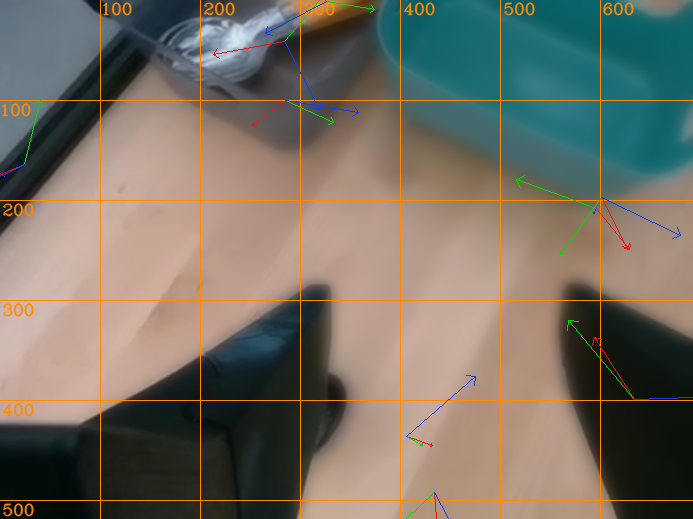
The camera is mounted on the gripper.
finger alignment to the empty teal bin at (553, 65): right 4.3 in; up 0.7 in
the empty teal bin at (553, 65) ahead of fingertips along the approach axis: 13.4 in
